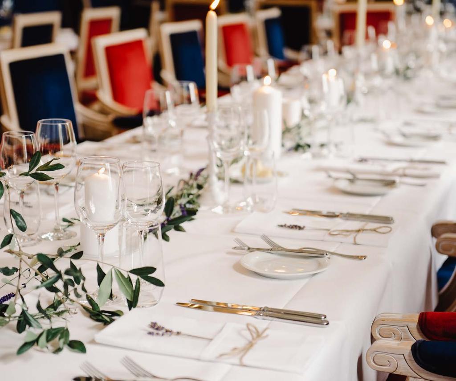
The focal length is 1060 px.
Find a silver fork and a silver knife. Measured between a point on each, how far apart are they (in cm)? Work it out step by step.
Silver fork: at (316, 250), depth ≈ 185.2 cm
Silver knife: at (261, 313), depth ≈ 162.3 cm
Offset in the image plane ≈ 13.4 cm
Depth offset = 185.2 - 162.3 = 22.9 cm
Total distance = √(offset in the image plane² + depth offset²) = √(13.4² + 22.9²) = 26.5 cm
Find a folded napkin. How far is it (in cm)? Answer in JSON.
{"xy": [215, 343], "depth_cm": 152.5}
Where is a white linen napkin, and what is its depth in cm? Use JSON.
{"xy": [311, 223], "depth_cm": 205.1}
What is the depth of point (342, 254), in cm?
188.2
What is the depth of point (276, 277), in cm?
175.7
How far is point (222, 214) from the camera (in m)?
2.134
